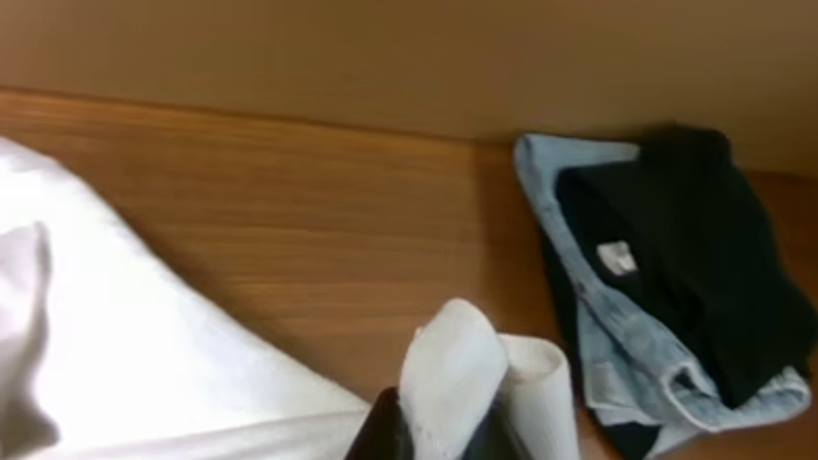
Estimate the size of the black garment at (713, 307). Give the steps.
Actual span ≈ 21.3 cm
Opposite edges: (638, 162), (757, 392)
Apparent span = √((757 − 638)² + (392 − 162)²) = 259 px
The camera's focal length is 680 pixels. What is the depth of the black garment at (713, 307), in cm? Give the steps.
Distance from the camera = focal length × actual span ÷ apparent span = 680 × 21.3 ÷ 259 = 55.9 cm
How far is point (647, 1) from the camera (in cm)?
46.3
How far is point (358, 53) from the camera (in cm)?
48.1
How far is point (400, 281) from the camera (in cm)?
53.9
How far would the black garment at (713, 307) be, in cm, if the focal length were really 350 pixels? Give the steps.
Distance from the camera = focal length × actual span ÷ apparent span = 350 × 21.3 ÷ 259 = 28.8 cm
